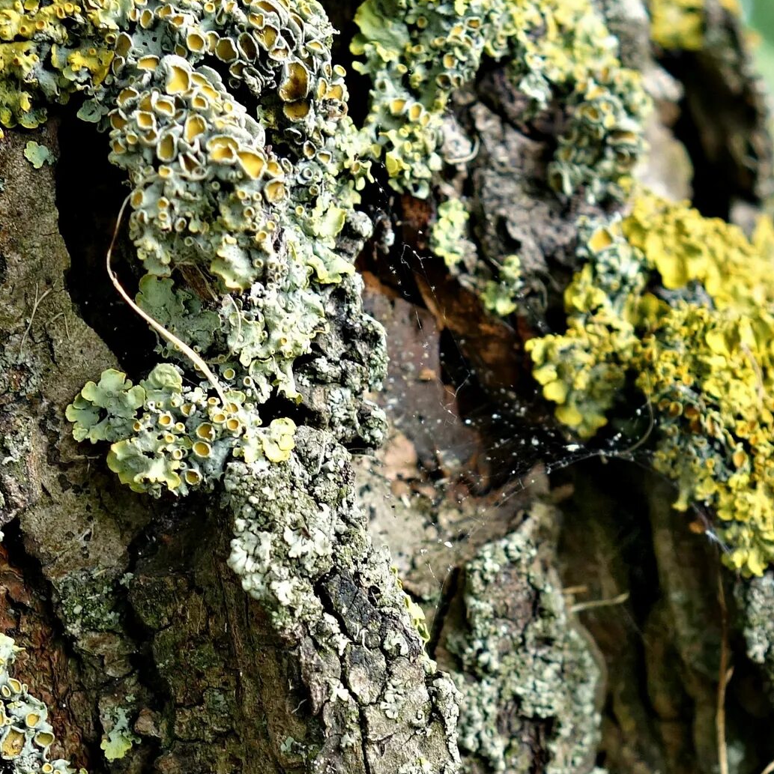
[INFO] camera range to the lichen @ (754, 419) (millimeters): 355
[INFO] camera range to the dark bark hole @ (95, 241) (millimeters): 309
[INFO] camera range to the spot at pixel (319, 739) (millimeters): 305
